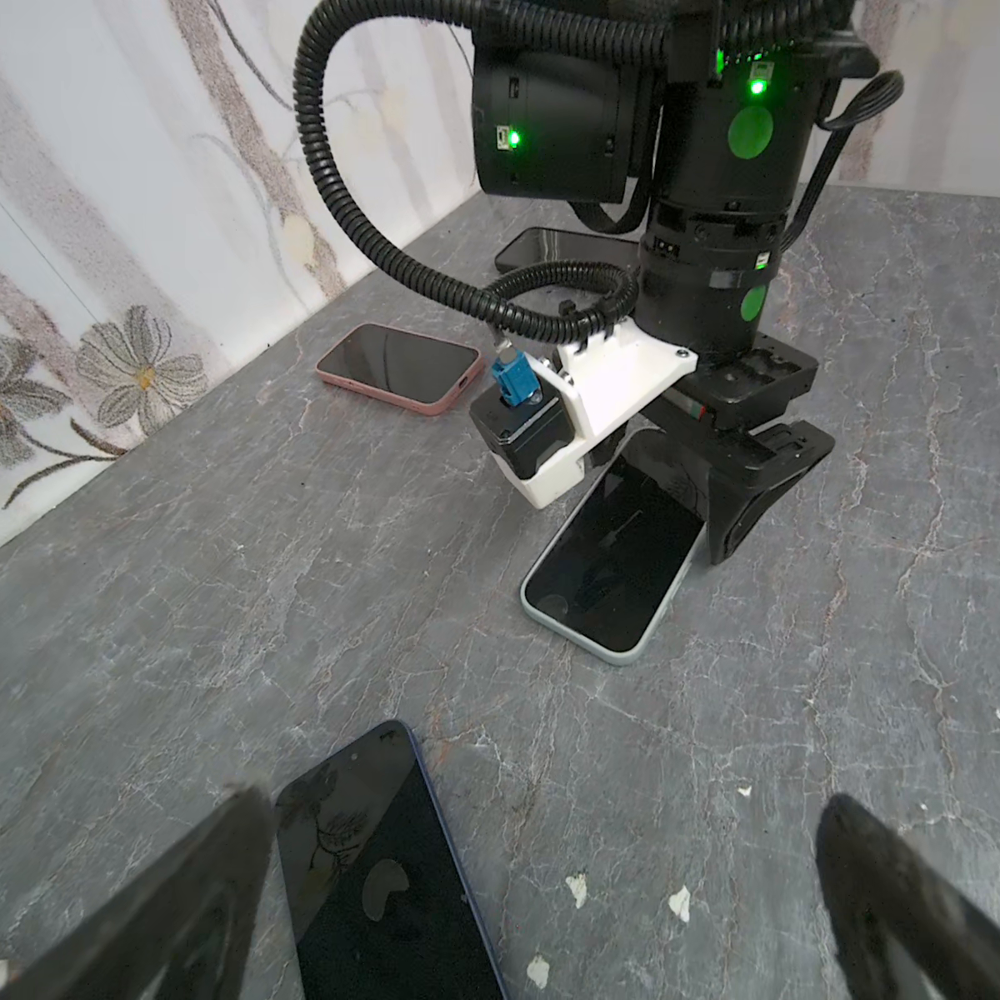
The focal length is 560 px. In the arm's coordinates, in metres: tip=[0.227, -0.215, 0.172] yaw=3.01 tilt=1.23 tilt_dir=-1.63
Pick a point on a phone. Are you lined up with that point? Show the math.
Phone: pixel (387, 925)
Going straight down, the gripper lands at: (616, 948)
Offset right in the picture ≈ -0.091 m
Offset up in the picture ≈ 0.009 m
Picture right, in the arm's axes = (cos(yaw), sin(yaw)) = (cos(3.01), sin(3.01)) = (-0.991, 0.131)
Picture up, in the arm's axes = (-sin(yaw), cos(yaw)) = (-0.131, -0.991)
Move = offset right · picture right + offset up · picture up = -0.091 · (-0.991, 0.131) + 0.009 · (-0.131, -0.991) = (0.089, -0.021) m
Target = tip + move = (0.227, -0.215) + (0.089, -0.021) = (0.316, -0.236) m
Length of the move = √(0.089² + (-0.021)²) = 0.091 m
Lined up (within 0.02 m)? 0.091 ≥ 0.02, so no
